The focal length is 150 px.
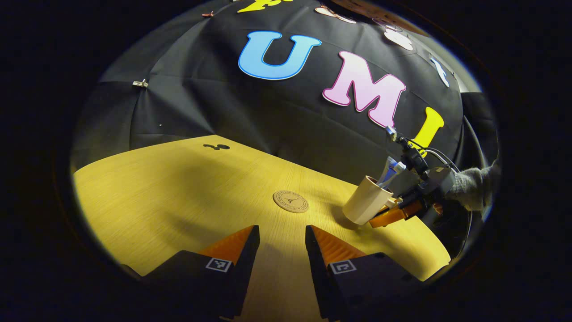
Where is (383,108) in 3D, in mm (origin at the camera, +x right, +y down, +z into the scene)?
(427, -278, 472)

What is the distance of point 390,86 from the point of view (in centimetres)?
42.0

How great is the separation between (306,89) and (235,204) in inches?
20.53

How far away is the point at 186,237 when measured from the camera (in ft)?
0.447

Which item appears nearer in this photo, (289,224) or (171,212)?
(171,212)

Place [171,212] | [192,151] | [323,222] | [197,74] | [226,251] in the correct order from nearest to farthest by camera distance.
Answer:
[226,251]
[171,212]
[323,222]
[192,151]
[197,74]

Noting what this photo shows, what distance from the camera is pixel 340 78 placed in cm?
45.1

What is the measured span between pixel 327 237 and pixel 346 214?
21.5cm

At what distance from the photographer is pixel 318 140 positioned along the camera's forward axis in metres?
0.606

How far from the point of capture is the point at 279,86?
19.73 inches

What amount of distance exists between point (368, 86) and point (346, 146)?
12.95 inches

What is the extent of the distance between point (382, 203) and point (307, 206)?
7.09 inches

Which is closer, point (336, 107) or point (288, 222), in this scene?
point (288, 222)

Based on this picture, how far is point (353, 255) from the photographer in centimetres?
8.1

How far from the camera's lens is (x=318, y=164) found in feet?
2.187

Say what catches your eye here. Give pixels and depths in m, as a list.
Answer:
- cup (365, 206): 0.264 m
- yellow wooden table (170, 196): 0.189 m
- coaster (291, 201): 0.339 m

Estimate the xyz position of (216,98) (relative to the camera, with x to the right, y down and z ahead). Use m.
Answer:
(-0.318, -0.343, 0.535)

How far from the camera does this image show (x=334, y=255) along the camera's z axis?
0.278 feet
